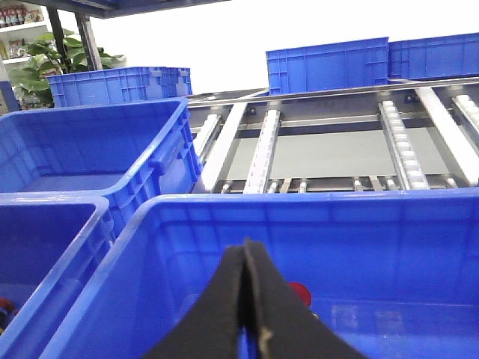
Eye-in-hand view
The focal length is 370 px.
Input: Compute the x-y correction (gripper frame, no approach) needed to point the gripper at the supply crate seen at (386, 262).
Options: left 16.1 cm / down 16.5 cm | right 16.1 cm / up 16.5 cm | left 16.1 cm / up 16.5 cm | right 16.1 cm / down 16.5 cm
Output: right 16.1 cm / down 16.5 cm
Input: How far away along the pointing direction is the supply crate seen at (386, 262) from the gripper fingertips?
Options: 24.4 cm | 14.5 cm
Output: 24.4 cm
